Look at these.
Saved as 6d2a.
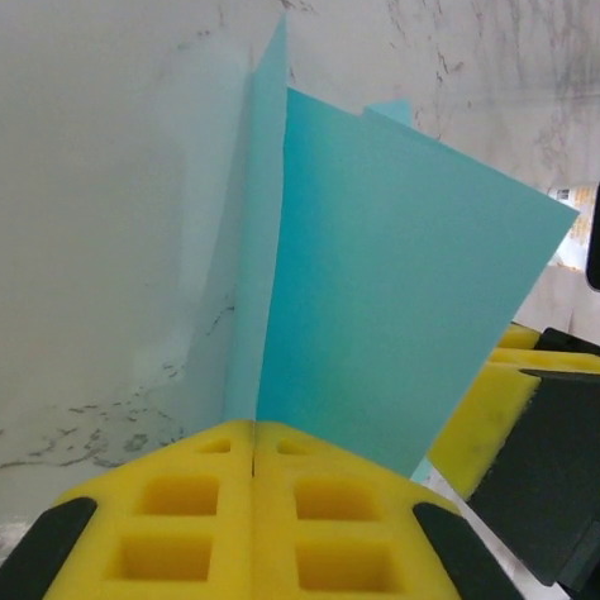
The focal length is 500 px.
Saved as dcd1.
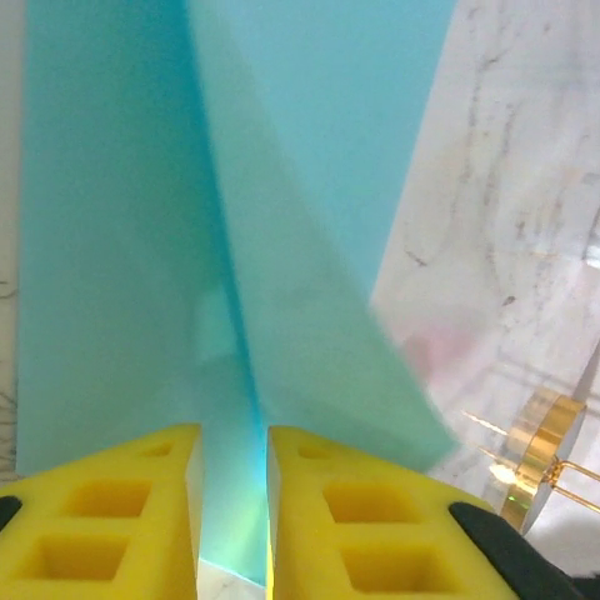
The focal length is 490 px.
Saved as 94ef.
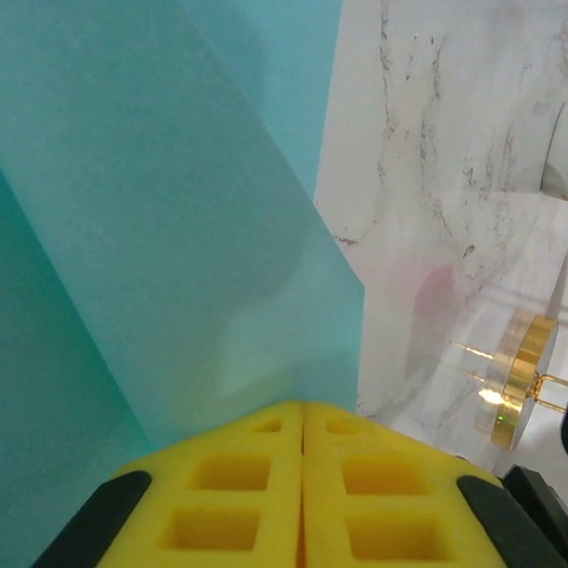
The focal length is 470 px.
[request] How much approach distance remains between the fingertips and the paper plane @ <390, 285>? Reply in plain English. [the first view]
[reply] Estimated 2.4 centimeters.
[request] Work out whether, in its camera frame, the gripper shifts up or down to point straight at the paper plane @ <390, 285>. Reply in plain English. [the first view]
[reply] Go up.
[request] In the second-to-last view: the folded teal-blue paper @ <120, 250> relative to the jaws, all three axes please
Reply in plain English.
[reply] It's 1.9 centimeters left, 3.9 centimeters up and 0.6 centimeters forward.
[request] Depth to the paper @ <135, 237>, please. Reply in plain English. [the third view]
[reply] It's roughly 6.3 centimeters from the lens.
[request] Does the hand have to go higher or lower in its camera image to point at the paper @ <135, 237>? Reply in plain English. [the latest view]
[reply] Up in the wrist-cam view.
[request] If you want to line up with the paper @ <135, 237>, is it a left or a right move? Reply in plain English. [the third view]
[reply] I'd say left.
